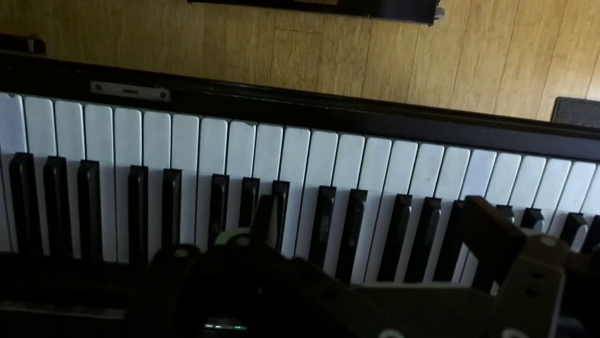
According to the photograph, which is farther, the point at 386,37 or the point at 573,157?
the point at 386,37

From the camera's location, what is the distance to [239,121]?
0.957ft

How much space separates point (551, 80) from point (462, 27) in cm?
32.3

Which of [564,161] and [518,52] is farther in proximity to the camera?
[518,52]

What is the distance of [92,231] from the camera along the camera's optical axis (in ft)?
1.012

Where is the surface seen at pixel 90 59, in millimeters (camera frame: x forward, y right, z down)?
(1029, -629, -331)

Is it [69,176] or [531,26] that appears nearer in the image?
[69,176]

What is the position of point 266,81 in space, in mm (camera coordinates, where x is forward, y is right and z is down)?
(1045, -105, -269)

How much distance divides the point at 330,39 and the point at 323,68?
84 millimetres

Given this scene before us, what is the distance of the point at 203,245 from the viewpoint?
320 mm

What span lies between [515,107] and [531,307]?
1.176m

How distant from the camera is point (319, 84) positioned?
1047 millimetres

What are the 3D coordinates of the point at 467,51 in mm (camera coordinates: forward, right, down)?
(1013, 490, -349)

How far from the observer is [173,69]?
1037 mm

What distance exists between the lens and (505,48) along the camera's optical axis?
3.316 feet

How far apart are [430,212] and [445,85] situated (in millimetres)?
861

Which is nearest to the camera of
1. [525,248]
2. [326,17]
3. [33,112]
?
[525,248]

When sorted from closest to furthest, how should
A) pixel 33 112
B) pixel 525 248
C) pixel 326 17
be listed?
pixel 525 248, pixel 33 112, pixel 326 17

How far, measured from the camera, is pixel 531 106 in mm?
1060

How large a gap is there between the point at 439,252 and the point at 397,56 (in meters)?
0.828

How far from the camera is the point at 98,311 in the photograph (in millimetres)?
291

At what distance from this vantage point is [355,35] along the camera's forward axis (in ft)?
3.301

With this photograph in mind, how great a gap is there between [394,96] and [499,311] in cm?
103.9
